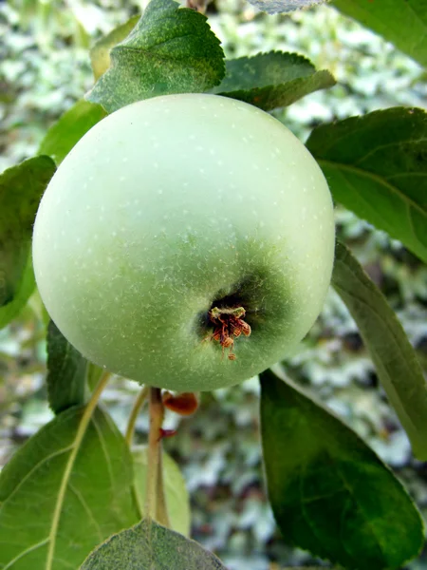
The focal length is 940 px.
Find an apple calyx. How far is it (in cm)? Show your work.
Pixel: (228, 326)
Opposite edges: (226, 307), (232, 359)
Span in the image = √((232 − 226)² + (359 − 307)²) = 52 px
Actual span ≈ 1.1 cm
Distance = focal length × actual span ÷ span in the image = 940 × 1.1 ÷ 52 = 19.9 cm
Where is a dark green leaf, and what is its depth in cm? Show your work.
Pixel: (271, 79)
Opposite edges: (212, 89), (332, 77)
Span in the image = √((332 − 212)² + (89 − 77)²) = 121 px
Actual span ≈ 3.0 cm
Distance = focal length × actual span ÷ span in the image = 940 × 3.0 ÷ 121 = 23.3 cm
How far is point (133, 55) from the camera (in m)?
0.209
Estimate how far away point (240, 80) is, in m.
0.236
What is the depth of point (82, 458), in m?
0.255
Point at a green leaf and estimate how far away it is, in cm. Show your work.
Pixel: (331, 484)
Opposite edges: (261, 374), (396, 568)
Span in the image = √((396 − 261)² + (568 − 374)²) = 236 px
Actual span ≈ 6.6 cm
Distance = focal length × actual span ÷ span in the image = 940 × 6.6 ÷ 236 = 26.3 cm
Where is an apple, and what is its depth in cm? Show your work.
Pixel: (184, 242)
Opposite edges: (45, 302), (324, 180)
Span in the image = √((324 − 45)² + (302 − 180)²) = 305 px
Actual span ≈ 6.2 cm
Distance = focal length × actual span ÷ span in the image = 940 × 6.2 ÷ 305 = 19.1 cm
